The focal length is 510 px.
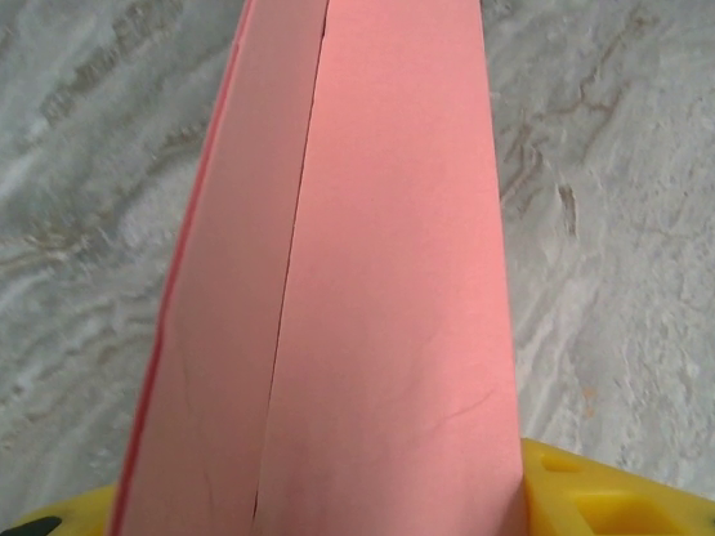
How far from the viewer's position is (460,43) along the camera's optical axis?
0.114 metres

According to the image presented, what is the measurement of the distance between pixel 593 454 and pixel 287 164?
15.9cm

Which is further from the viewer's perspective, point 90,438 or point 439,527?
point 90,438

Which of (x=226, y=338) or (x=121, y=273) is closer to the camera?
(x=226, y=338)

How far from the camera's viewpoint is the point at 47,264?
0.279m

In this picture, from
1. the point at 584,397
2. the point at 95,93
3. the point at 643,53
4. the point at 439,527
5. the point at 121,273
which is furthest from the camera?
the point at 95,93

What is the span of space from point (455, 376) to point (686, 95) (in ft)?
0.703

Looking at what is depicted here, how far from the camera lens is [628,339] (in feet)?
0.621

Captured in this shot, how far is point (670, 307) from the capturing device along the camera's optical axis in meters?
0.189

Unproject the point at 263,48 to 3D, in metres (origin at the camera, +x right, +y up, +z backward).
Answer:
(-0.016, 0.038, -0.089)

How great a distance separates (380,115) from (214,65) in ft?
0.767

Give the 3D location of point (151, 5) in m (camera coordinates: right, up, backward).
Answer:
(-0.133, 0.170, -0.333)

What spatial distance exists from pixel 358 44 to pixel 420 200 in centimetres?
4.4

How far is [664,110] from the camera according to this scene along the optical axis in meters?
0.218

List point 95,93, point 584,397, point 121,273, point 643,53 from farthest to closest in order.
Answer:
point 95,93
point 121,273
point 643,53
point 584,397

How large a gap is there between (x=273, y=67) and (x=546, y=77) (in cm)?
19.0

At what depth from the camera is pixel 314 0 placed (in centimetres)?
11.2

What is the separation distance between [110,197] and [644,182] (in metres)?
0.269

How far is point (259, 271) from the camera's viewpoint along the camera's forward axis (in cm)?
7.7

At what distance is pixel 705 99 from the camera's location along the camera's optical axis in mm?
214

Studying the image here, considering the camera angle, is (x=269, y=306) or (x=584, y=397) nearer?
(x=269, y=306)

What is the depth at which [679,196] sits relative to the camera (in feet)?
0.667

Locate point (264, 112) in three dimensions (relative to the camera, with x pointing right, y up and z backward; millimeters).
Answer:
(-15, 26, -85)
